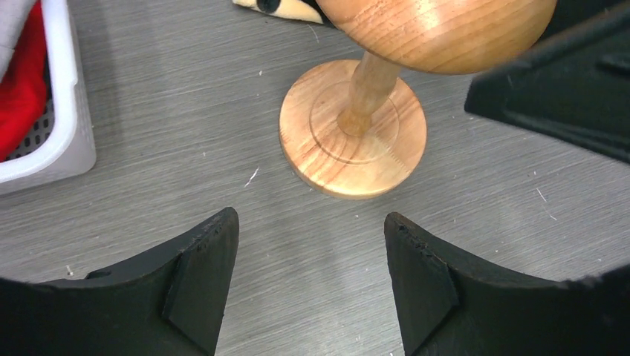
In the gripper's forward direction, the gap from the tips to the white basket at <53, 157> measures 2.7 inches.
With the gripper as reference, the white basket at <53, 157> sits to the left.
